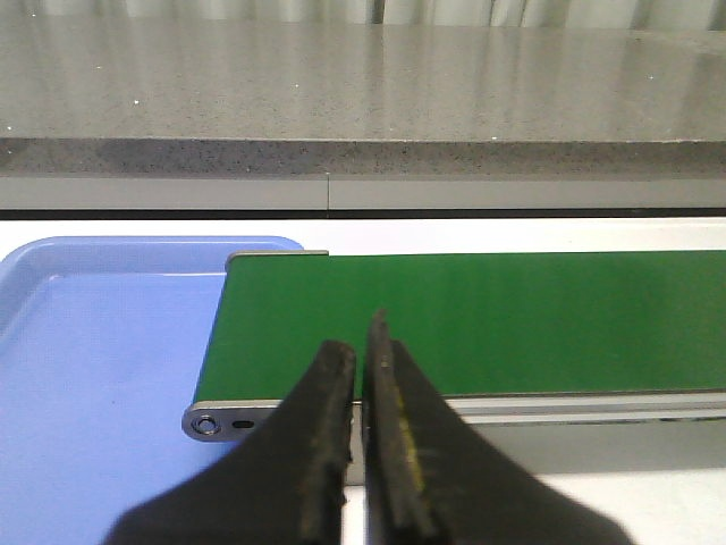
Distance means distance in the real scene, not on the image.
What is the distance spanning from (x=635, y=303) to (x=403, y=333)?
0.167m

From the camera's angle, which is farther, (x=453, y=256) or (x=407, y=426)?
(x=453, y=256)

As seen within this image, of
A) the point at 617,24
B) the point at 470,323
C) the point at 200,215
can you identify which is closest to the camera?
the point at 470,323

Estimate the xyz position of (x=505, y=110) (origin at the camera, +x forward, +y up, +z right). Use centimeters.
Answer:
(66.7, 16.3, 16.9)

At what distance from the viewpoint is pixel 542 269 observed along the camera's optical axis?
0.425 m

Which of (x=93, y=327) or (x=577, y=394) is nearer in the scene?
(x=577, y=394)

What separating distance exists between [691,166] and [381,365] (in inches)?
24.68

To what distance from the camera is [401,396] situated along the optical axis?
8.7 centimetres

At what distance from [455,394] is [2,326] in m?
0.368

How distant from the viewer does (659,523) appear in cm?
33.1

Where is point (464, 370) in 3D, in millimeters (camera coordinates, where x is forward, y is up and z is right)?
(334, -74, 60)

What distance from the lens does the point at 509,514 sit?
2.37 inches

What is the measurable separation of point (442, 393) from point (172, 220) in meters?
0.411

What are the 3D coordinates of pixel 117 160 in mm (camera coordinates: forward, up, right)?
(581, 90, -256)

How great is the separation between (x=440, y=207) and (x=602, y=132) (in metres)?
0.191

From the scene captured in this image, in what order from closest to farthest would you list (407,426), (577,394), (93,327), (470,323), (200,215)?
(407,426) → (577,394) → (470,323) → (93,327) → (200,215)

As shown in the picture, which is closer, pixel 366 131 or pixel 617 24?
pixel 366 131

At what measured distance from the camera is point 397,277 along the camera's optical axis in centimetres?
41.6

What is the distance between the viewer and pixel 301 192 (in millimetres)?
614

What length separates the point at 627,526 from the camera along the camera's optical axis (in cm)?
33.0

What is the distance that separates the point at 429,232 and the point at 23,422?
1.318 feet

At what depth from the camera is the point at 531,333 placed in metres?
0.363

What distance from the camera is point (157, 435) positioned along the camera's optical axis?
370 mm
